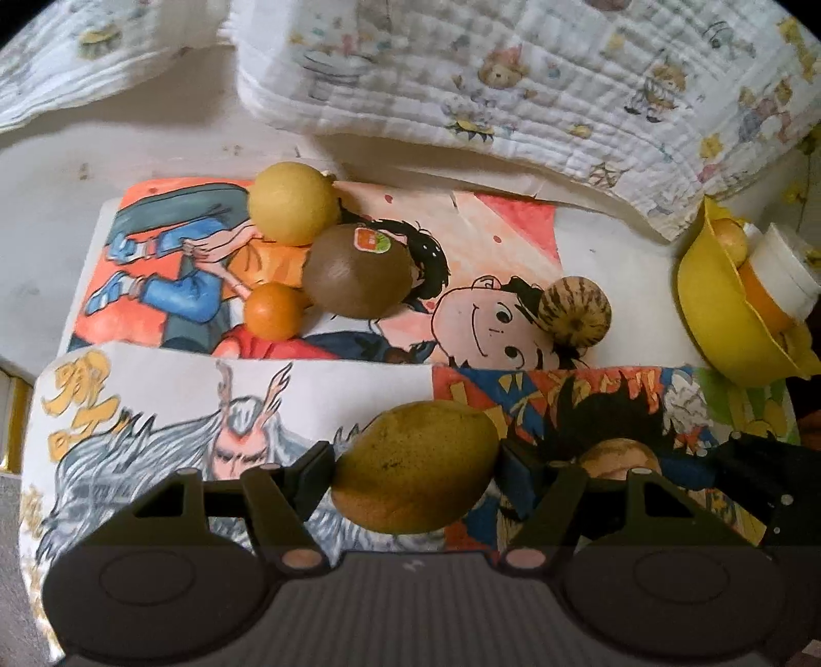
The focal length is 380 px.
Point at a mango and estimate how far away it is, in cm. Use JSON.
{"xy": [414, 466], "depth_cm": 12.4}
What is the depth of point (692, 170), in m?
0.23
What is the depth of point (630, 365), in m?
0.28
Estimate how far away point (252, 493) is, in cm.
8.2
